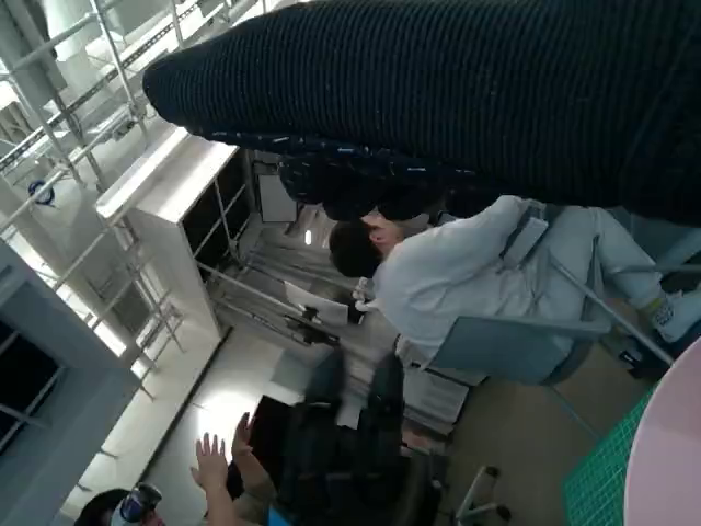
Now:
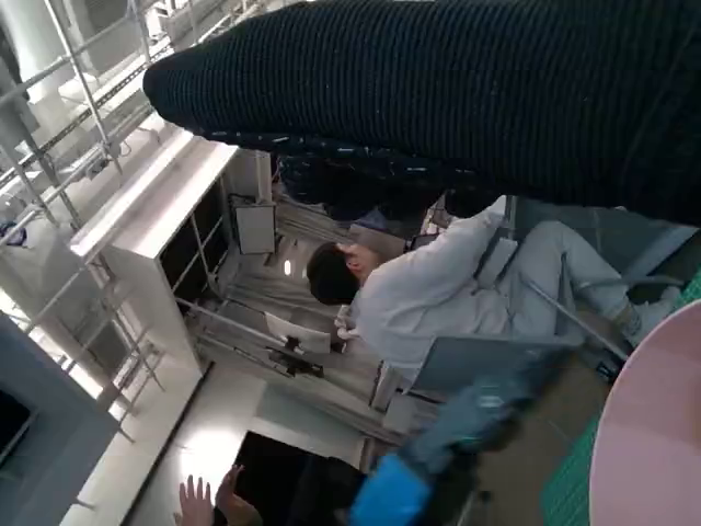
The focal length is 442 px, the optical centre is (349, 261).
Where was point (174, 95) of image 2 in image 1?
on the gripper
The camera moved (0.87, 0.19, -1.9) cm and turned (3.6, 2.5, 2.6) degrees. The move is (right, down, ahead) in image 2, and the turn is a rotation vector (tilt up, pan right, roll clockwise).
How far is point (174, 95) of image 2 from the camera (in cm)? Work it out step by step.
In image 1: it moves with the camera, so can't triangulate
Depth by eye ~ 9.4 cm
